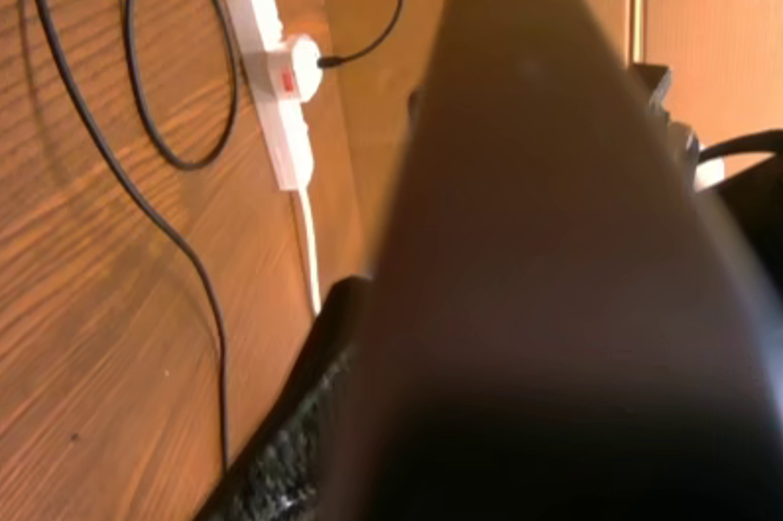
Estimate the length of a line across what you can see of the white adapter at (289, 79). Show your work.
True size: about 6.5 cm
Opposite edges: (251, 90), (321, 71)
Size in pixels = sqrt((321 - 251)^2 + (90 - 71)^2) = 73 px
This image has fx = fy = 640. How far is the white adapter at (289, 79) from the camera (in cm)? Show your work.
Depth = focal length * true size / size in pixels = 640 * 6.5 / 73 = 57.0 cm
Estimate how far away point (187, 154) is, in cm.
44.7
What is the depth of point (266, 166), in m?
0.60
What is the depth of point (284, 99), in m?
0.57
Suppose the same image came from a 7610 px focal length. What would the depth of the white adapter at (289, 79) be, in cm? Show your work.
Depth = focal length * true size / size in pixels = 7610 * 6.5 / 73 = 677.6 cm
